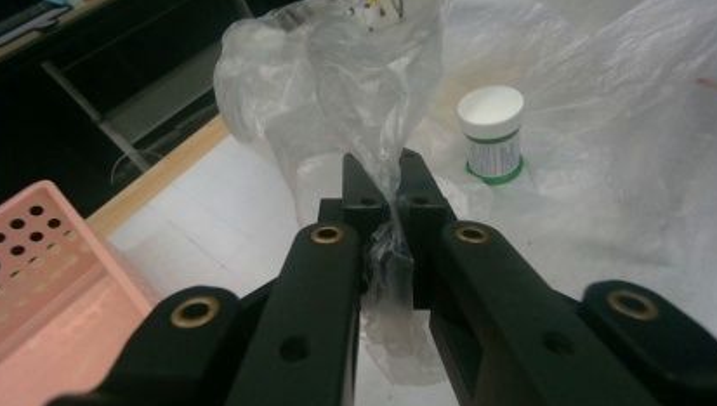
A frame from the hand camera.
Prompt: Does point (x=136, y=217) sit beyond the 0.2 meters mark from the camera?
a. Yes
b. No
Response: a. Yes

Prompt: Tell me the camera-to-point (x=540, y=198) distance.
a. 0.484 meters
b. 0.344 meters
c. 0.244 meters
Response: c. 0.244 meters

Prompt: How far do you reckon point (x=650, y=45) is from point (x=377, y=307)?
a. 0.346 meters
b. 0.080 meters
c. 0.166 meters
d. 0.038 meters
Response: a. 0.346 meters

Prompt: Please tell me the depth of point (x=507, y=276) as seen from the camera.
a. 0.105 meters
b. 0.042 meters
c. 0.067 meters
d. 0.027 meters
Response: c. 0.067 meters

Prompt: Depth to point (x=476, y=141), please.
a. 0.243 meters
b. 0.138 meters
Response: a. 0.243 meters

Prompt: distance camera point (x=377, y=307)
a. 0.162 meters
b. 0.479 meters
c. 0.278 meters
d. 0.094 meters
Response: d. 0.094 meters

